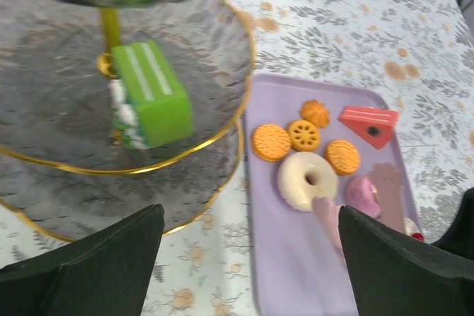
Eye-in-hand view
true length of the green cake at [151, 99] = 7.0 cm
the green cake at [151, 99] width across = 4.3 cm
the lilac tray at [306, 300] depth from viewpoint = 31.6 cm
the green cake at [151, 99] z-depth = 16.9 cm
